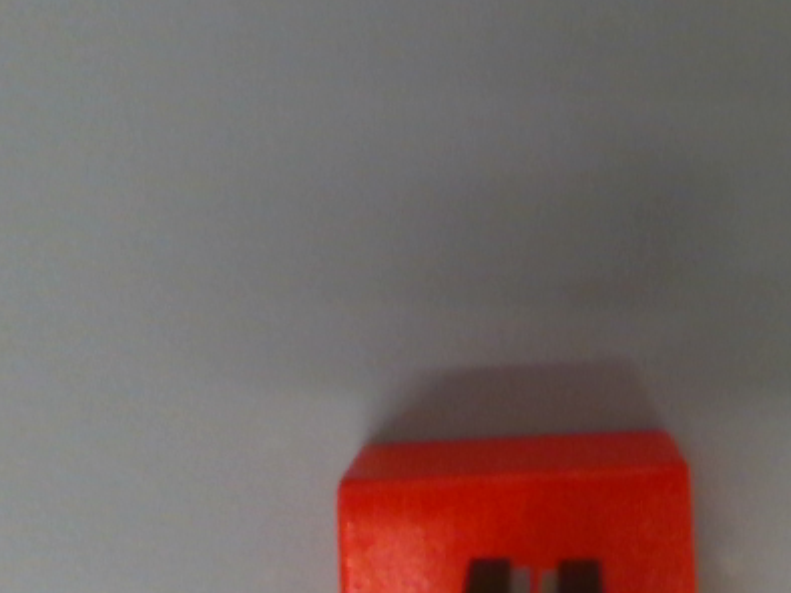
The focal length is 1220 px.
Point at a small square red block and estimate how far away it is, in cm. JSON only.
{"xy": [541, 501], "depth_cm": 15.0}
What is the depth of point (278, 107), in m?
0.17
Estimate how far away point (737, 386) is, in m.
0.17
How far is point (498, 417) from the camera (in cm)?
17.0
